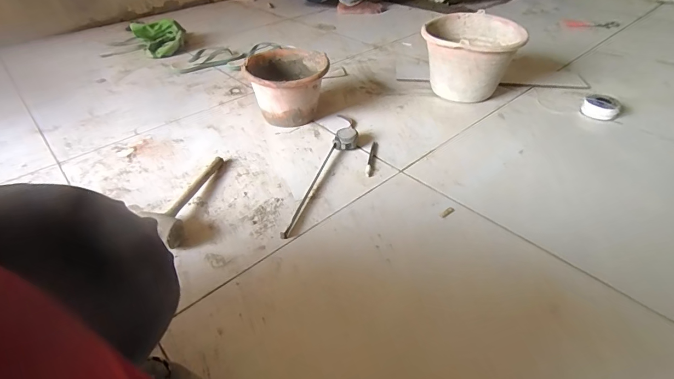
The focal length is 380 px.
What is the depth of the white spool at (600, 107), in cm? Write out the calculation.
Endpoints: (581, 105), (621, 111)
True span: about 11.8 cm
Span in the image = sqrt((621 - 581)^2 + (111 - 105)^2) = 40 px
Distance = focal length * true span / span in the image = 380 * 11.8 / 40 = 112.1 cm
